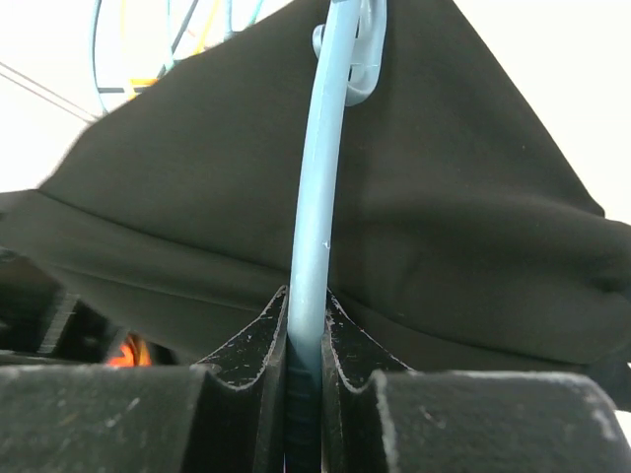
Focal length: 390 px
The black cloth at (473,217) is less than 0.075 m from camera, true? Nope
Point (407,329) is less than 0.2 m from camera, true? Yep
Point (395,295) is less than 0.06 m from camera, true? Nope
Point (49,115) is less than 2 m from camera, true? Yep
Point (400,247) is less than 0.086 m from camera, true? Nope
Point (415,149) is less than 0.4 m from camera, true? Yep
